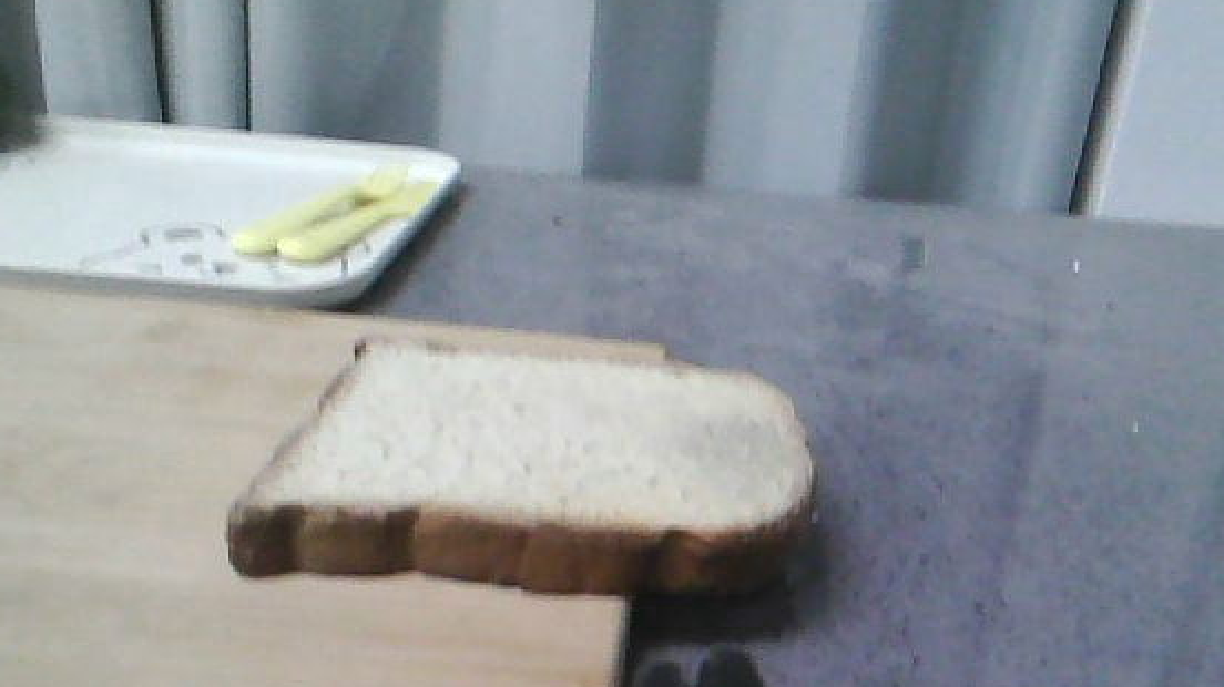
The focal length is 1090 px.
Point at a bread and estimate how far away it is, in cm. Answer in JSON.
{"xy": [537, 473], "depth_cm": 27.6}
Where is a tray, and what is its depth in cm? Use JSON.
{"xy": [127, 207], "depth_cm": 55.8}
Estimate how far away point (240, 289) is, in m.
0.442
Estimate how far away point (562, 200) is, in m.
0.663
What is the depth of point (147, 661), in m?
0.226
